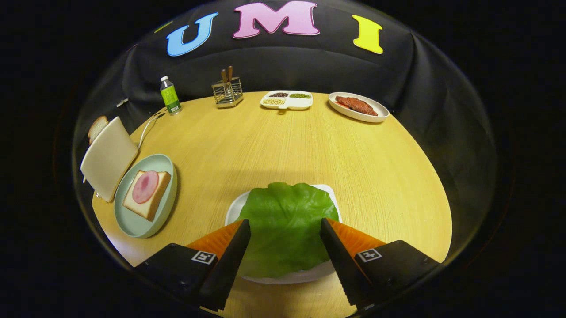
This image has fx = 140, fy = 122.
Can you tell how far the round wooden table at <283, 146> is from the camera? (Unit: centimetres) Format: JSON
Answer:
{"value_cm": 27.8}
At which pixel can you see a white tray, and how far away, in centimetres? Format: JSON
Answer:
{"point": [234, 207], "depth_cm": 17.7}
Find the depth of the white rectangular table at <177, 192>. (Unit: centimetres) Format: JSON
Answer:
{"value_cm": null}
